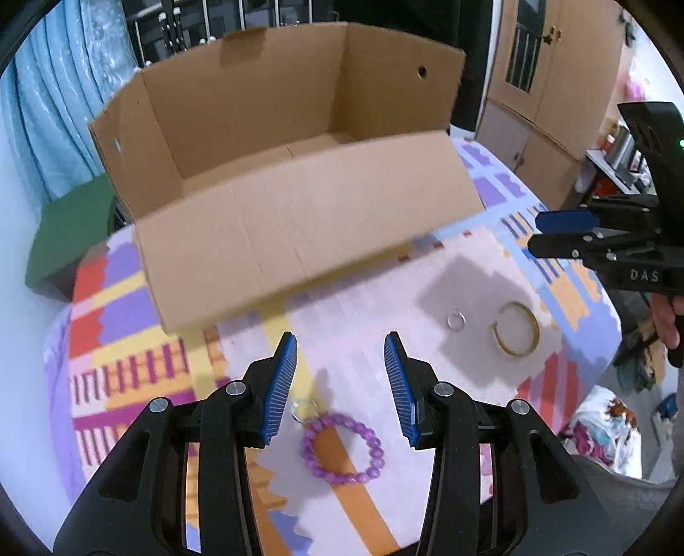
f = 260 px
(1) Find the real distance, not the image one, between the point at x=364, y=188 and the point at x=199, y=175.
Solution: 31.7 cm
(2) Could you estimate how far the patterned cloth at x=128, y=342 is from the camera?
Solution: 22.9 cm
(3) Please verify whether the lens is less than 17 cm from the point at x=199, y=175.
Solution: no
(4) Along the viewing direction, how far away is the point at x=431, y=301?
Solution: 26.2 cm
(5) Estimate depth: the point at x=195, y=217.
Solution: 17.2 cm
(6) How far from the camera would you say the point at x=364, y=188 is?
Solution: 19.9 cm
(7) Please tell me the depth of the point at x=440, y=70 as seen from the camera.
Solution: 18.6 cm
(8) Tell me how far into the scene the point at x=425, y=465 sits, measured from the camera.
Solution: 18.0 cm
